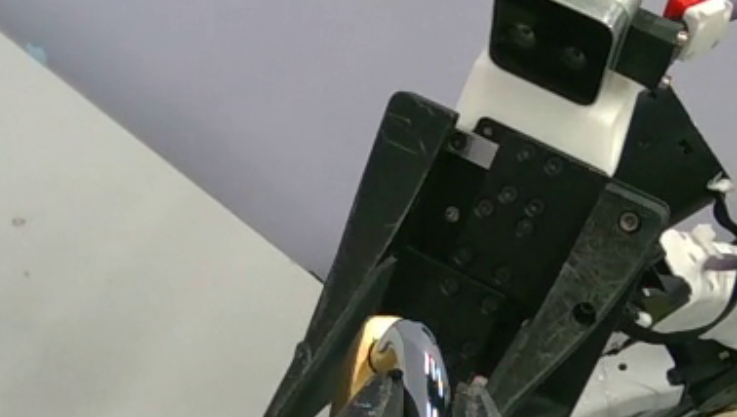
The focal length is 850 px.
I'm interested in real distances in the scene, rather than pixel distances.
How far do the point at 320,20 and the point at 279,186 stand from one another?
0.188 metres

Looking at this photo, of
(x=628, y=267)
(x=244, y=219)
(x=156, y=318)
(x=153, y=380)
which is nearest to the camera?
(x=628, y=267)

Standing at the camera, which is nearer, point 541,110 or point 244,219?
point 541,110

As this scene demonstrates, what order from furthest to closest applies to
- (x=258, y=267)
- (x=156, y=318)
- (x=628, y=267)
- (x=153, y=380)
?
(x=258, y=267) → (x=156, y=318) → (x=153, y=380) → (x=628, y=267)

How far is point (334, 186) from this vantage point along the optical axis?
0.907 m

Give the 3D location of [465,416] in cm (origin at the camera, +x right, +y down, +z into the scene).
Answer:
(1.4, 3.0, 11.8)

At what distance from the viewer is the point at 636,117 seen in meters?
0.331

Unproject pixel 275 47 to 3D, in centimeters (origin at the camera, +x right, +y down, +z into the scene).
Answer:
(-8.6, -15.4, 85.4)

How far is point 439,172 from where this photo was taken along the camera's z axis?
0.914 ft

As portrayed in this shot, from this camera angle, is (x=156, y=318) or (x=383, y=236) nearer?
(x=383, y=236)

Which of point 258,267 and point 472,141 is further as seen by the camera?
point 258,267

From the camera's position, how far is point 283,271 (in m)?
0.887

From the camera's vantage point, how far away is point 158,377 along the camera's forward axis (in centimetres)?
71.3

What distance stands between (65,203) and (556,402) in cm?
60.7

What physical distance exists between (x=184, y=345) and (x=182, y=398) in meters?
0.055

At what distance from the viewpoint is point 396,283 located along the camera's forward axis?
28.1 centimetres

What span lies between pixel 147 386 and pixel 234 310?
135mm

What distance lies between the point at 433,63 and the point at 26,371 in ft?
1.453

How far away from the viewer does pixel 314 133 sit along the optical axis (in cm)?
88.4

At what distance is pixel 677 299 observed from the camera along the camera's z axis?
1.348ft

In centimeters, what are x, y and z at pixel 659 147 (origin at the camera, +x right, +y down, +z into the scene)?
(11.7, -2.5, 33.1)

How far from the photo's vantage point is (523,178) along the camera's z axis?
0.905ft

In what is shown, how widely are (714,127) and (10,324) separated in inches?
25.33
